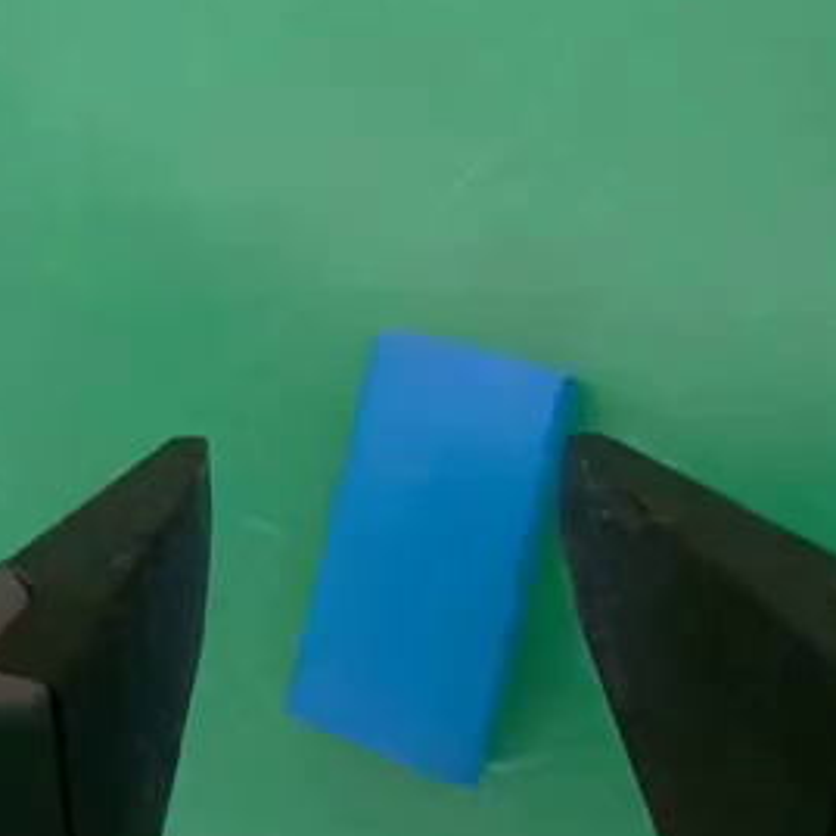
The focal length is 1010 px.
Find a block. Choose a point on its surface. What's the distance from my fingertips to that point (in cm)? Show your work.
Where the fingertips would meet: at (381, 475), depth ≈ 10.9 cm
Block: at (461, 418), depth ≈ 14.8 cm
Ahead = object depth − fingertip depth = 14.8 − 10.9 = 3.9 cm
Right of the fingertips ≈ 1.5 cm
Down from the fingertips ≈ -0.2 cm
Distance = √(ahead² + right² + down²) = √(3.9² + 1.5² + (-0.2)²) = 4.2 cm
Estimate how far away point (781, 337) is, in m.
0.142
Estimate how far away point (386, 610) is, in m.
0.150
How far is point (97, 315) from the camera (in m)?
0.198
